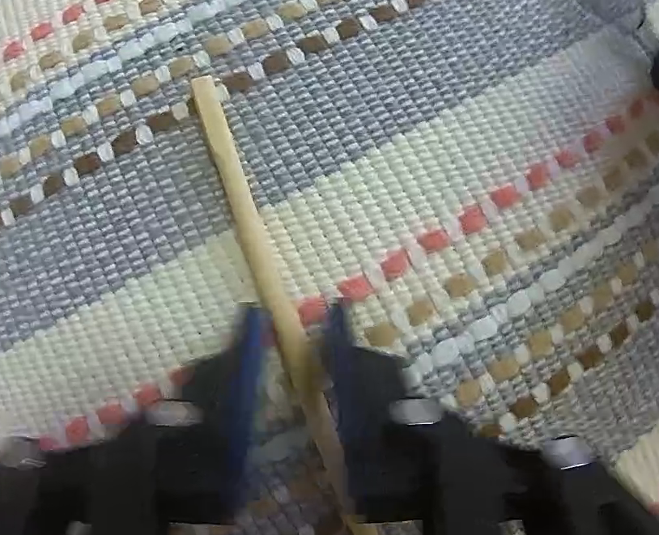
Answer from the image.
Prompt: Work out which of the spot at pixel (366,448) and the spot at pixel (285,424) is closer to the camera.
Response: The spot at pixel (366,448)

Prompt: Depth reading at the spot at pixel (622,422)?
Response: 135 mm

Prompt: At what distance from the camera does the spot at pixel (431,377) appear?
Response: 133 mm

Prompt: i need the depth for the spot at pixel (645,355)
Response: 137 mm

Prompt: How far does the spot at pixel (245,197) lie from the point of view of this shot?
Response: 133 mm

